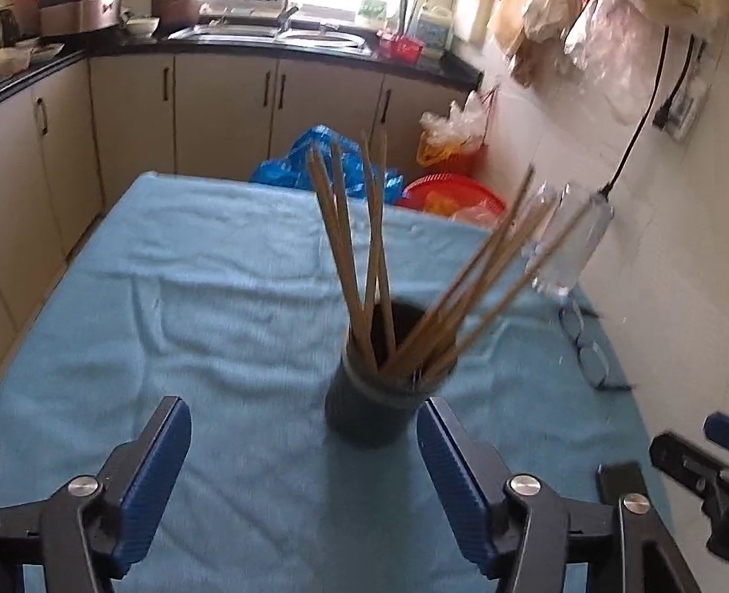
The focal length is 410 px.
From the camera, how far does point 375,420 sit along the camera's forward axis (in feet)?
0.964

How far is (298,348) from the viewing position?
0.383 metres

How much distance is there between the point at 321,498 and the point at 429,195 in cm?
83.5

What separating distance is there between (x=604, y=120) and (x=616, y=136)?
5.5 centimetres

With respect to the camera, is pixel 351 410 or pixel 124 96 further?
pixel 124 96

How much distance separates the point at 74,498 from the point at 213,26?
188.9 cm

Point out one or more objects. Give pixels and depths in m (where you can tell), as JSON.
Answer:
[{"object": "clear glass mug", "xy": [574, 242]}, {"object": "blue towel", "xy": [209, 319], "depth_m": 0.379}, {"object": "dark phone", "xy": [623, 482], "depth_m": 0.339}, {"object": "dark cup", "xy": [372, 402], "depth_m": 0.278}]

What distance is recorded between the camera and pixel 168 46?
1.098m

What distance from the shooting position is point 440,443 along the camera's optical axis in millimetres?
100

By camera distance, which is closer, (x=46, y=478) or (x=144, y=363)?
(x=46, y=478)

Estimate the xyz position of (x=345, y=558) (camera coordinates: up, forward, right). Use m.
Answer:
(-0.188, 0.252, -0.008)

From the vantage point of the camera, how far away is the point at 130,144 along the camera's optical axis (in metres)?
1.331

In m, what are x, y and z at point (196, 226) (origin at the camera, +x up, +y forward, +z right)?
(0.089, 0.478, -0.210)

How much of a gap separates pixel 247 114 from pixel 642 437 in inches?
56.72

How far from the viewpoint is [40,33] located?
36.22 inches

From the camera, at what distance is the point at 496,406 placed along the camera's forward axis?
389mm

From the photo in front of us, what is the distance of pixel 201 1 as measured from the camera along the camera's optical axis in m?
1.445

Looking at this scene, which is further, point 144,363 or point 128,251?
point 128,251
